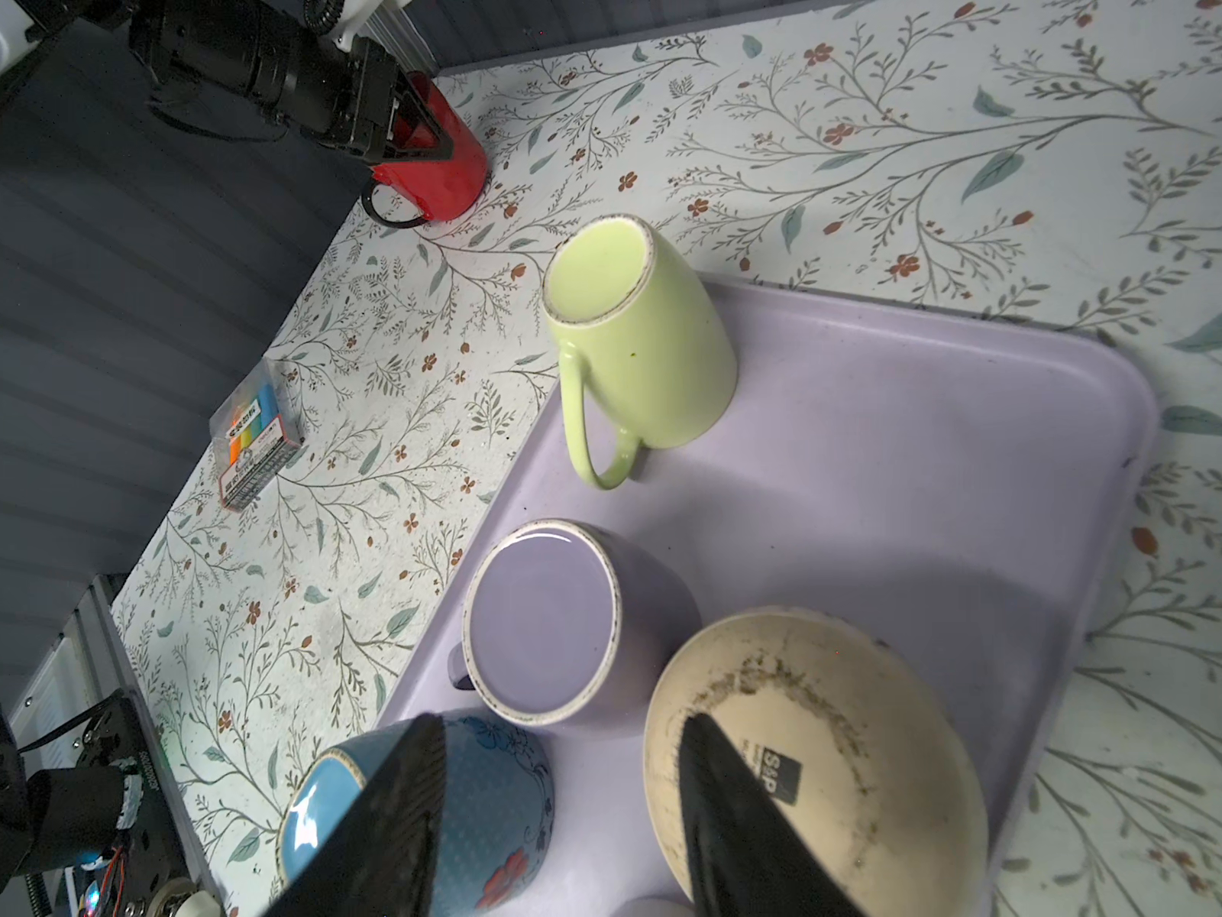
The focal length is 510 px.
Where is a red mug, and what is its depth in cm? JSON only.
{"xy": [439, 186], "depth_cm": 46.5}
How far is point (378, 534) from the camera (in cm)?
39.7
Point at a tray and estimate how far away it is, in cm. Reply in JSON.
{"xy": [907, 485], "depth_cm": 23.1}
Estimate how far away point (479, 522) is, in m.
0.33
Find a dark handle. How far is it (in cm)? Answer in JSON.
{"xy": [393, 224], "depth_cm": 54.6}
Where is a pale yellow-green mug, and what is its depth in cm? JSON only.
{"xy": [638, 329], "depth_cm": 22.3}
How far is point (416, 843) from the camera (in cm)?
7.6
